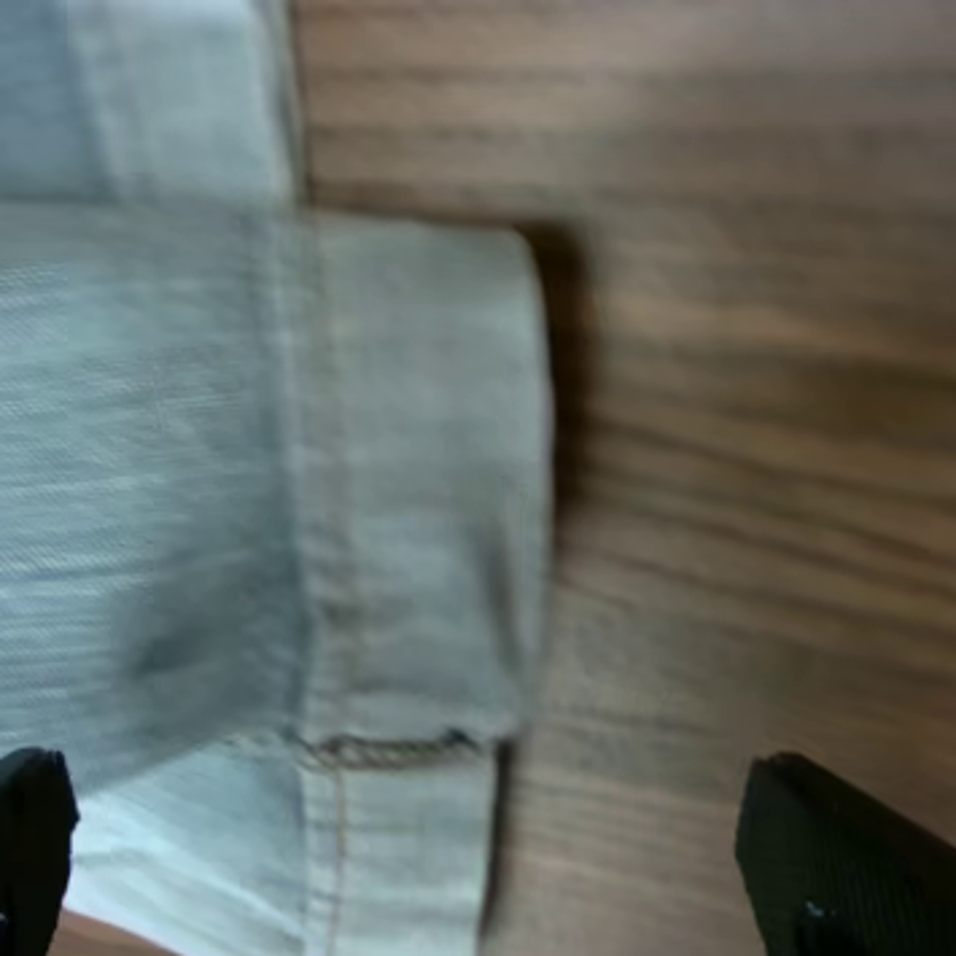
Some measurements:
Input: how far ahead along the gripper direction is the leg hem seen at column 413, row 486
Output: 6.7 centimeters.
